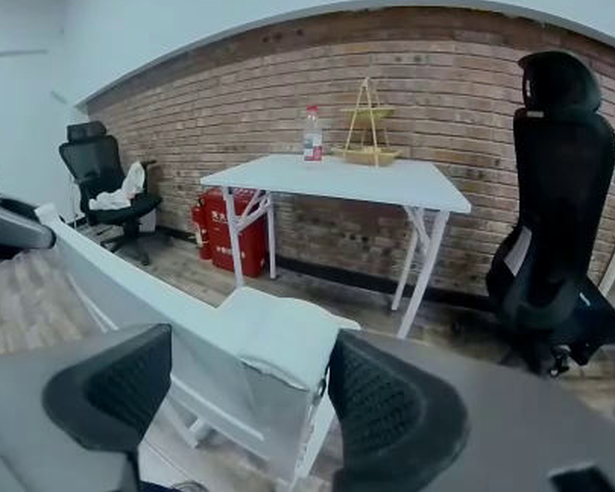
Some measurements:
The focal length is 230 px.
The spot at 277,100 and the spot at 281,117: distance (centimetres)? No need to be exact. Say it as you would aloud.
nine centimetres
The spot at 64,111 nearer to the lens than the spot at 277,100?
no
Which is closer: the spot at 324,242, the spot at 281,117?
the spot at 281,117
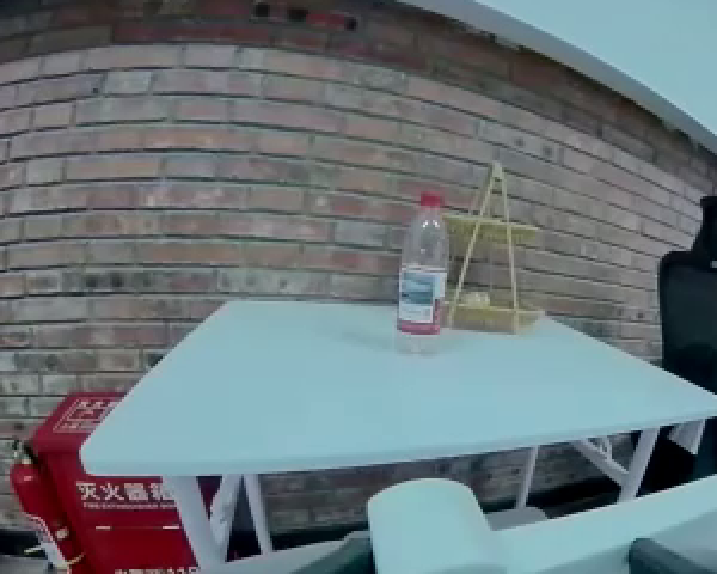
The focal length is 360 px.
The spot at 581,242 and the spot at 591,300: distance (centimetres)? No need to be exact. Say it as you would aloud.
eighteen centimetres
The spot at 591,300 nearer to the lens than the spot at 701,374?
no
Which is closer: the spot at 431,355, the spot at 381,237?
the spot at 431,355
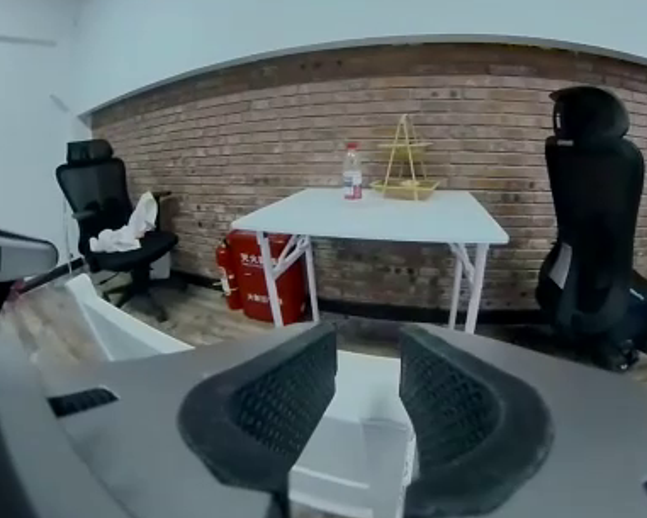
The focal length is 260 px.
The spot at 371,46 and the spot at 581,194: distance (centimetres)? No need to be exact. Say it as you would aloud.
one hundred five centimetres
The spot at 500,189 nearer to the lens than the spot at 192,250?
yes
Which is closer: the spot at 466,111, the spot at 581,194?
the spot at 581,194
